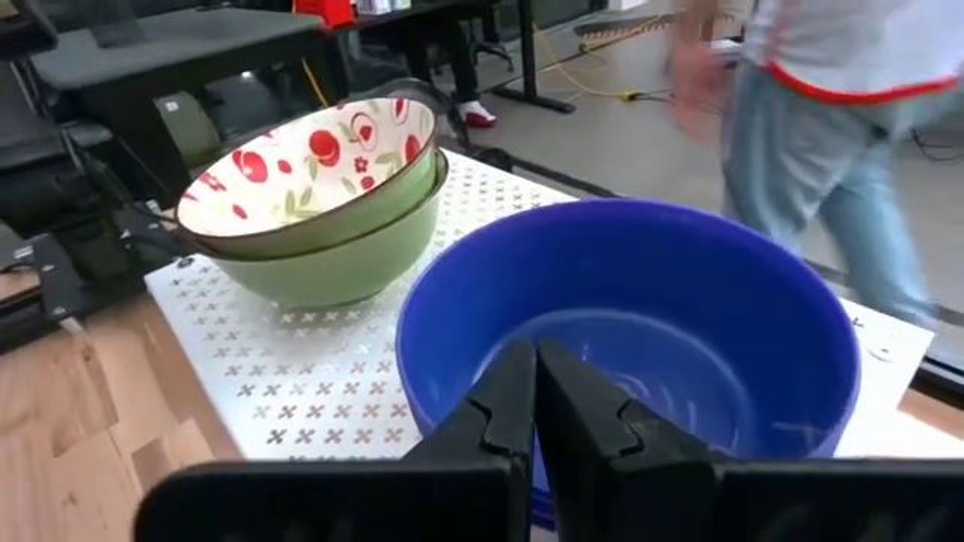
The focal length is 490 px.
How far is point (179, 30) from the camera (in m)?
1.19
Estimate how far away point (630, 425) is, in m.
0.07
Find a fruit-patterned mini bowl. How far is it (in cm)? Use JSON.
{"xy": [323, 179], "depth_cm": 27.1}
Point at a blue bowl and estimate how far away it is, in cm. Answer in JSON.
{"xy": [674, 298], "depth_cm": 17.6}
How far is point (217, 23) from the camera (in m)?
1.23
